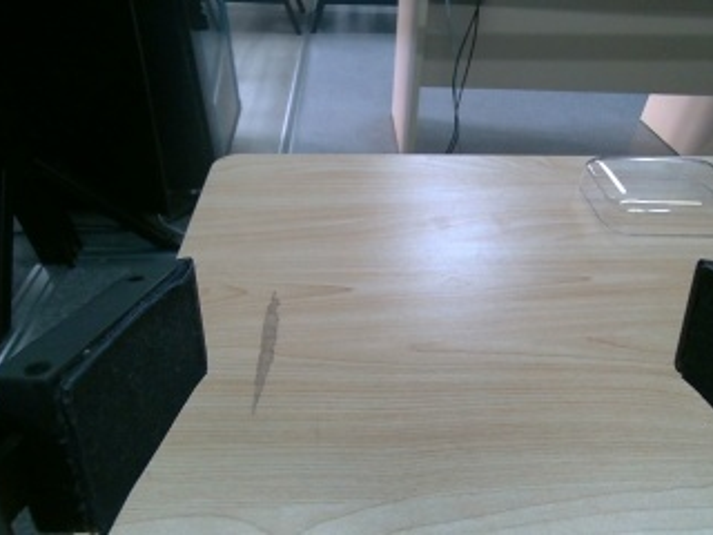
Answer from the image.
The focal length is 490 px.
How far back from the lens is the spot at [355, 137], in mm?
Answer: 1812 millimetres
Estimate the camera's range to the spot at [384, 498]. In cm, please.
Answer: 24.7 centimetres
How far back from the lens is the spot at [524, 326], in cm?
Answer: 33.1 centimetres
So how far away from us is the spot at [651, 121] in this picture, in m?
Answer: 1.794 metres
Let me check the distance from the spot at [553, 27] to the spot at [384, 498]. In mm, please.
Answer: 1341 millimetres
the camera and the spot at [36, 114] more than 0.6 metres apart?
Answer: yes
